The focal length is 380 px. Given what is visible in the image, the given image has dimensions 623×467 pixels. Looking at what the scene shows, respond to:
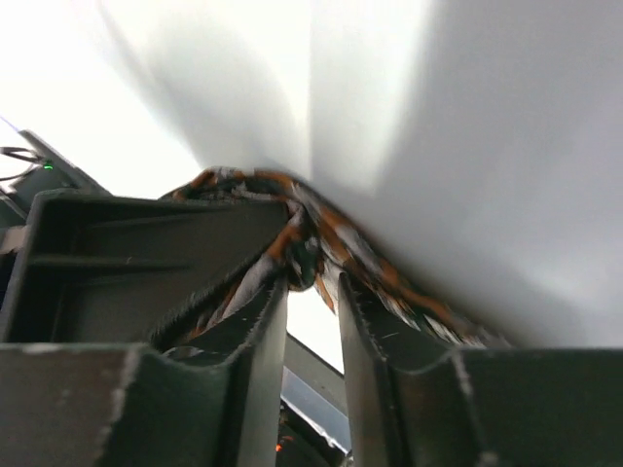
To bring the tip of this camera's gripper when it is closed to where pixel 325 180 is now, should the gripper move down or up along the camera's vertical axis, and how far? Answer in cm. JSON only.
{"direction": "up", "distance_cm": 3.6}

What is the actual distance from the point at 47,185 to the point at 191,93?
0.436m

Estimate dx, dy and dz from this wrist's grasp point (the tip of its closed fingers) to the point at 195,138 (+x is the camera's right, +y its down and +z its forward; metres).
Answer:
(-0.058, -0.064, 0.035)

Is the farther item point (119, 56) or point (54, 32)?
point (54, 32)

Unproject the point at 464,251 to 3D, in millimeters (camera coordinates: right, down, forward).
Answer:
(41, 4, 106)

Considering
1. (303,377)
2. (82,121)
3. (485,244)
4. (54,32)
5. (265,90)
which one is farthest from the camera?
(303,377)

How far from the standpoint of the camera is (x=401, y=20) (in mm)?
73

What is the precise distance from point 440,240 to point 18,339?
120 millimetres

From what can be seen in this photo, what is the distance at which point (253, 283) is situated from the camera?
0.127 metres

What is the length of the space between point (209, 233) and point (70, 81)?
0.727 feet

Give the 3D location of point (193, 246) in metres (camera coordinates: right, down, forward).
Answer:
(-0.041, 0.003, 0.126)

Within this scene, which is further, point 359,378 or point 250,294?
point 250,294

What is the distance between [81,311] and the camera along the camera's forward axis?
0.114 m

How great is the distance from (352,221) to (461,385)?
104 millimetres

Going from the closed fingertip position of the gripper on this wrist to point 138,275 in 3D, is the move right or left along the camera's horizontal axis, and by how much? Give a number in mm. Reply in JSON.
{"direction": "left", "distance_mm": 55}

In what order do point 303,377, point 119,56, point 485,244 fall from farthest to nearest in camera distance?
1. point 303,377
2. point 119,56
3. point 485,244

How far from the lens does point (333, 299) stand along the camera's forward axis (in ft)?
0.571

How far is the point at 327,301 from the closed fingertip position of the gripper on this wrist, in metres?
0.035

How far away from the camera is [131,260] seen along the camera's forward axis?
0.120 meters

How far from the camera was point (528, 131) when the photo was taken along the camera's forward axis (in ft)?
0.232

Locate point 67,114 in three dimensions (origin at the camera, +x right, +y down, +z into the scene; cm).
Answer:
(-23.0, -11.3, 34.8)

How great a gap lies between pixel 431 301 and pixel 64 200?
0.124 metres

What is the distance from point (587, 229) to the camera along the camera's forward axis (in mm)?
76

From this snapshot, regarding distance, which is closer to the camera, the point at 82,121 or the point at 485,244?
the point at 485,244

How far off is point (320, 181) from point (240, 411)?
87 mm

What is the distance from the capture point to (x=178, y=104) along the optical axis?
0.560 ft

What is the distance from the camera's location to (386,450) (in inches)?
2.53
